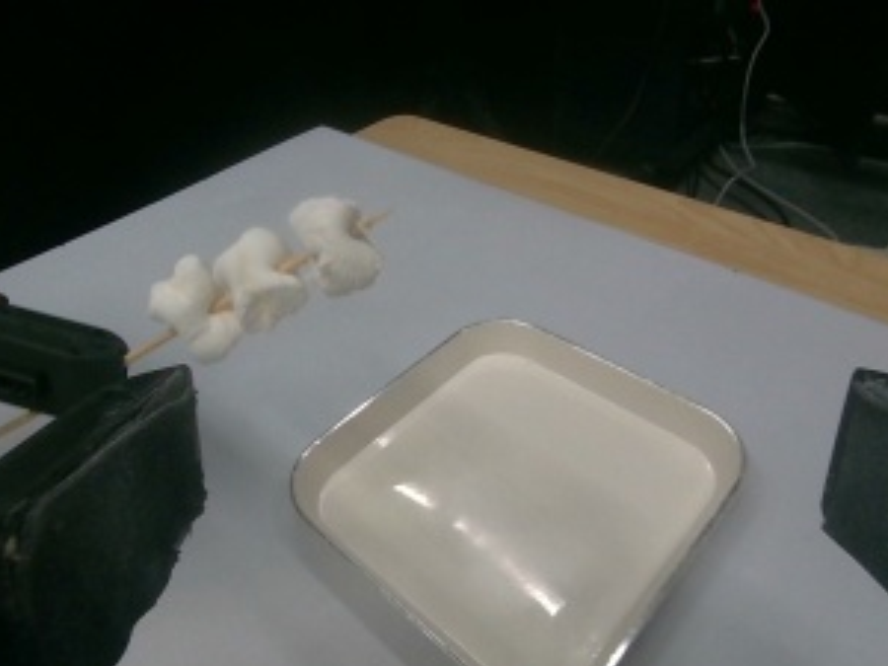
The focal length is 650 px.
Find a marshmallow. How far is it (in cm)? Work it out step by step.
Location: (264, 291)
Edge pixels: (239, 241), (279, 317)
Span in the image = √((279 − 239)² + (317 − 241)²) = 86 px
True span ≈ 2.3 cm
Distance from the camera = focal length × true span / span in the image = 650 × 2.3 / 86 = 17.4 cm
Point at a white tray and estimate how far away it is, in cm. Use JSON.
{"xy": [519, 486], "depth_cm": 27.7}
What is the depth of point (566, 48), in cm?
147.4
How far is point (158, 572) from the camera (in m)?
0.08
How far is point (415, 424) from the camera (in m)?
0.31
